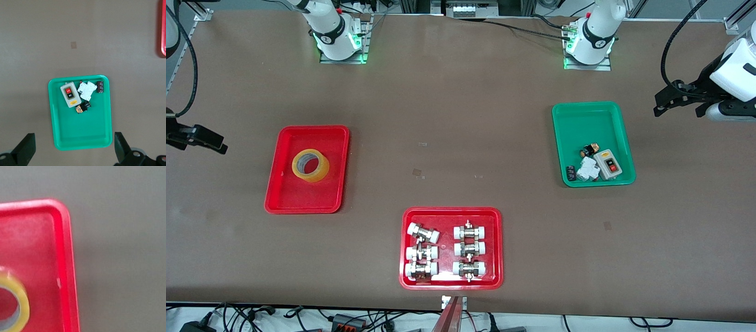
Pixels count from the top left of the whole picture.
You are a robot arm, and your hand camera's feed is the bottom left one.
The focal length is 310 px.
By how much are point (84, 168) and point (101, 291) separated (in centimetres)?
22.6

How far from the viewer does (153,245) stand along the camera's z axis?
0.600 m

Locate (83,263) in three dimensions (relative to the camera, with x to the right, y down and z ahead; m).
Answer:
(-0.001, 0.027, 0.576)

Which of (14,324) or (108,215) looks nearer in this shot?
(14,324)

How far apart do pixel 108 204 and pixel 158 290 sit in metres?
0.185

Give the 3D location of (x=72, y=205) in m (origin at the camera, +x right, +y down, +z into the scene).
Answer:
(-0.020, -0.078, 0.559)

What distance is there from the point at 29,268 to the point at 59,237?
79mm

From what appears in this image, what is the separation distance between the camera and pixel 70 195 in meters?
0.556

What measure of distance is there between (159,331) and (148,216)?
218 mm

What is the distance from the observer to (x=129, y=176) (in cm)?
57.5

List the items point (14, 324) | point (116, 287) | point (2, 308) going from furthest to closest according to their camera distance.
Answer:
point (116, 287), point (2, 308), point (14, 324)

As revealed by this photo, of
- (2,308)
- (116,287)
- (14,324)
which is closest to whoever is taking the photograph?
(14,324)

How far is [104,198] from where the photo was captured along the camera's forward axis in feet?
1.869

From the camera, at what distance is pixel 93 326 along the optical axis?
0.595m

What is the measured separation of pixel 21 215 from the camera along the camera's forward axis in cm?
54.0

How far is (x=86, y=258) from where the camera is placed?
1.891ft

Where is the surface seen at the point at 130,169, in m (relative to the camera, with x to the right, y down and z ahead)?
(0.082, -0.142, 0.574)

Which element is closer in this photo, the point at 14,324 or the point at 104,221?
the point at 14,324

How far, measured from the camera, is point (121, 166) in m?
0.570

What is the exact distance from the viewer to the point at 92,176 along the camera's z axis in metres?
0.561

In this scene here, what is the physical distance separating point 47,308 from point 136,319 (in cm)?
17.0

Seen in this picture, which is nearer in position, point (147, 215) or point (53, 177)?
point (53, 177)
